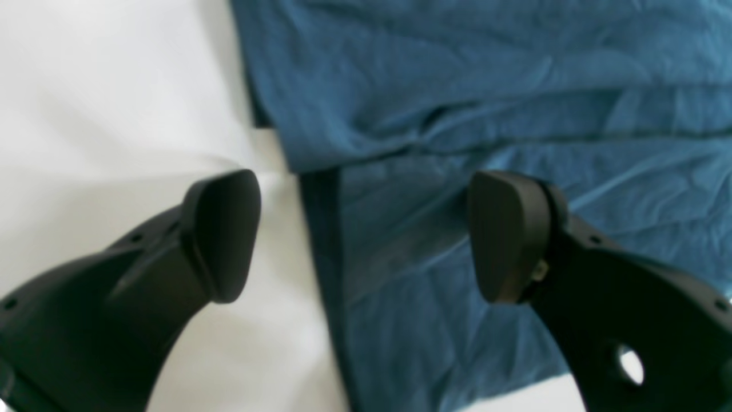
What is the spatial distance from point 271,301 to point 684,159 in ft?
0.674

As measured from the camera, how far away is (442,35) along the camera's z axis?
0.414 ft

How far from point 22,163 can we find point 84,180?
0.020 metres

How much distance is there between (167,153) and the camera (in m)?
0.109

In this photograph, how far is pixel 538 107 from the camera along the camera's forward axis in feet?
0.419

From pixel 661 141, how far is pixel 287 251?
0.595 ft

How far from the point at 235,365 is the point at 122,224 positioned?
68 mm

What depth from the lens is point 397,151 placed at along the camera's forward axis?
10.8 cm

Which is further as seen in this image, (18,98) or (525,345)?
(525,345)

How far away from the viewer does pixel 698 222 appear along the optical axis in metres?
0.154

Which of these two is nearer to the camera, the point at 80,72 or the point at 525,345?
the point at 80,72

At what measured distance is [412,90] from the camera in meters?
0.123

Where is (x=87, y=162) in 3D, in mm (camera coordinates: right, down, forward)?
(-98, -16, 105)

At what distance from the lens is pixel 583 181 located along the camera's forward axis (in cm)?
12.4

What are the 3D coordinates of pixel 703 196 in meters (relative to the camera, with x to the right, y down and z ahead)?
(0.167, -0.006, 0.153)

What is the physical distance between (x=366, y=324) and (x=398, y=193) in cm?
5.9

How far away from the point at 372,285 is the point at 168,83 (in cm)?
10.5

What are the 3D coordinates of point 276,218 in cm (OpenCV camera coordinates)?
(-3.6, 0.4, 11.8)

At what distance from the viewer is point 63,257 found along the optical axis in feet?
0.351

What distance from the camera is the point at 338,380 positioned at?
13.1 cm
